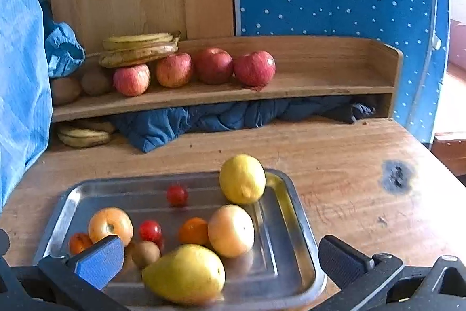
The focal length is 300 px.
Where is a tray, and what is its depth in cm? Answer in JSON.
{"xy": [281, 274], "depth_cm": 27.9}
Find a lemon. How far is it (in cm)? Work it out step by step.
Location: (243, 180)
Edges: (237, 154), (247, 203)
Apparent size = √((247 - 237)² + (203 - 154)²) = 50 px
Actual size ≈ 5.7 cm
Depth = focal length · actual size / apparent size = 300 · 5.7 / 50 = 34.2 cm
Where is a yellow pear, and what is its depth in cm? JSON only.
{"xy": [189, 276], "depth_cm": 23.1}
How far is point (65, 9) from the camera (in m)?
0.463
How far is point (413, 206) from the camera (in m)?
0.334
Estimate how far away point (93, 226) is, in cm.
29.1
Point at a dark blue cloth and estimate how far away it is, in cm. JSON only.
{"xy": [148, 130], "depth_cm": 47.6}
